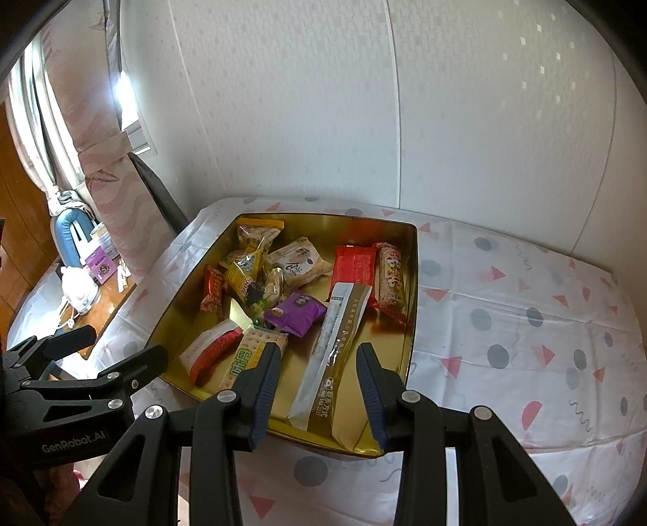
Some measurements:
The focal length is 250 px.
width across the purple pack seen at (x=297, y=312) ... 0.052 meters.
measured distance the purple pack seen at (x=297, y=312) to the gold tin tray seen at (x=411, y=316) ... 0.120 meters.
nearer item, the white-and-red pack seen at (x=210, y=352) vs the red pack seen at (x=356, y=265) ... The white-and-red pack.
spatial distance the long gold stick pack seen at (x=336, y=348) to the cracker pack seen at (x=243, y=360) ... 0.096 meters.
